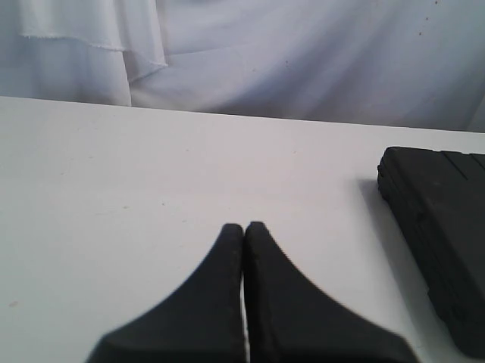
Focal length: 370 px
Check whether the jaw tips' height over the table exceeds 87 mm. yep
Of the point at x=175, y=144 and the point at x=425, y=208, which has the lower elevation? the point at x=175, y=144
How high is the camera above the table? 275 mm
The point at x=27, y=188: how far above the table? 0 mm
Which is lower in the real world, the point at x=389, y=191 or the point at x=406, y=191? the point at x=389, y=191
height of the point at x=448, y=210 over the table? 58 mm
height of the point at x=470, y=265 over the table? 58 mm
